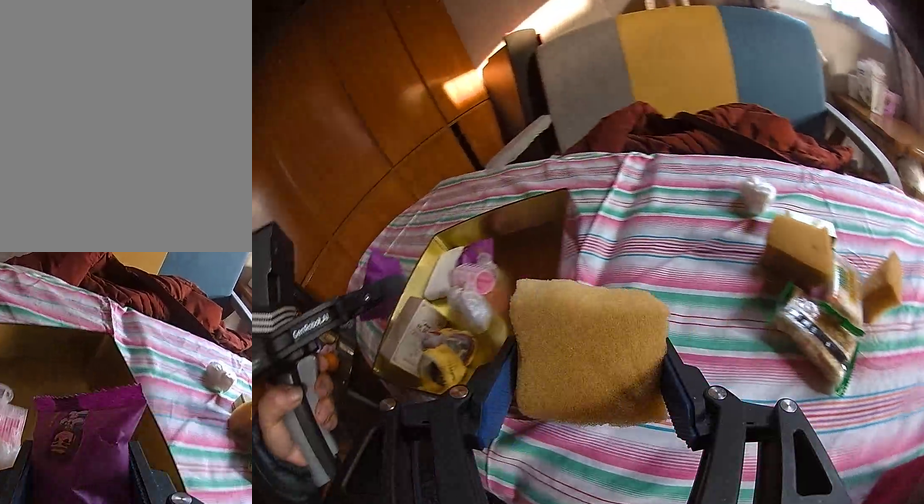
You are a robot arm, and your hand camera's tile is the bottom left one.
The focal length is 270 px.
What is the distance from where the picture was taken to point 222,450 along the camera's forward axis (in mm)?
379

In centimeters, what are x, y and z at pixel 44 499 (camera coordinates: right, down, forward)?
(-2.8, 4.4, 8.7)

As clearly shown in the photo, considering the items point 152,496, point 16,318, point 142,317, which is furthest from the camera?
point 142,317

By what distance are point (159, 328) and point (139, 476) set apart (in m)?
0.47

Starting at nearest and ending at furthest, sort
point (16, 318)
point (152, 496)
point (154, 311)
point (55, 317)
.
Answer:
point (152, 496) < point (16, 318) < point (55, 317) < point (154, 311)

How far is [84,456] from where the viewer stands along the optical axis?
9.0 cm

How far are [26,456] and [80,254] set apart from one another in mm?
585

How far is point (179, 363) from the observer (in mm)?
477

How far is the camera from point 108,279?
640 mm

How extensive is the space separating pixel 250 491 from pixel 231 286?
100.2 centimetres

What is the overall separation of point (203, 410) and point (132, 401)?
34.2cm

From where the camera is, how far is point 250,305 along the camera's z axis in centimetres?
129.5

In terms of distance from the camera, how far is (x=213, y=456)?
36.0 centimetres

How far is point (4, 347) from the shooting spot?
0.29m

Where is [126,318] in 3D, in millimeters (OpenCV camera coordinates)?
(3, -113, 510)

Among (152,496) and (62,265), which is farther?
(62,265)

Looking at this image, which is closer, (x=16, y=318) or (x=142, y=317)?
(x=16, y=318)

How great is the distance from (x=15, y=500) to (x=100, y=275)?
63.8 centimetres

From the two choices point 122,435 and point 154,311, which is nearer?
point 122,435

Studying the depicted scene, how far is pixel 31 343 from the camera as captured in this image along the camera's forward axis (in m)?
0.30

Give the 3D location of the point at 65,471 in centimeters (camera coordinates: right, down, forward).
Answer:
(-2.0, 3.3, 8.8)

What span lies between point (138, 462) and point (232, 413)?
38.9 cm

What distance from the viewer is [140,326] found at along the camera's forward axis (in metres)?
0.50
